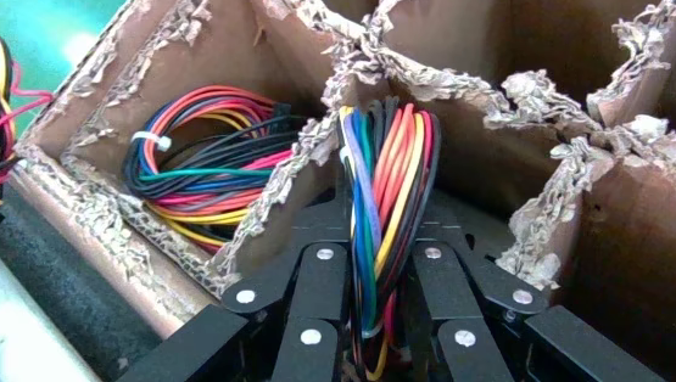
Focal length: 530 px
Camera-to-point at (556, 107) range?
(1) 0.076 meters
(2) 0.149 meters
2

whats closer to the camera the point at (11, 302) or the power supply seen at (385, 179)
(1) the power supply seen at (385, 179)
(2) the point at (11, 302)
1

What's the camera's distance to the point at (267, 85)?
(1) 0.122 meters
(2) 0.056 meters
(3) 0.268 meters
3

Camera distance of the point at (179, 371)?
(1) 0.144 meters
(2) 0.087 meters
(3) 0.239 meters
2

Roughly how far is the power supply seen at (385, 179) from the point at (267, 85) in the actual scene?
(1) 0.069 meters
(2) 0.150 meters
2

